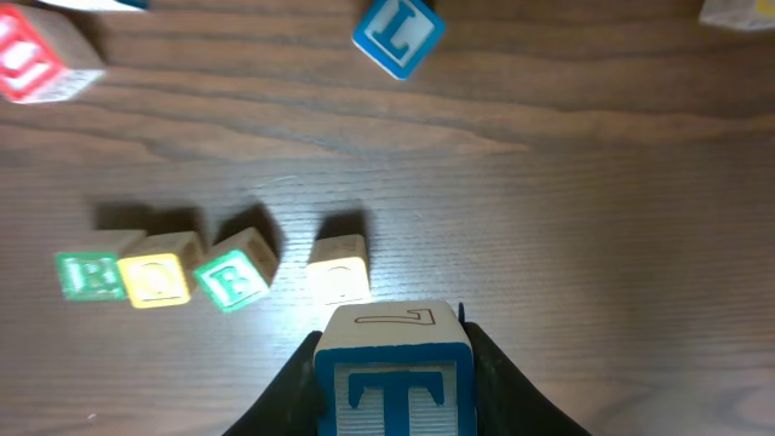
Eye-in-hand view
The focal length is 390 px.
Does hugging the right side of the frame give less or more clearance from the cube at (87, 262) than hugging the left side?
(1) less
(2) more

2

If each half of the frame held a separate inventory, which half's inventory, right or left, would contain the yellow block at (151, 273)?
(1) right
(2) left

2

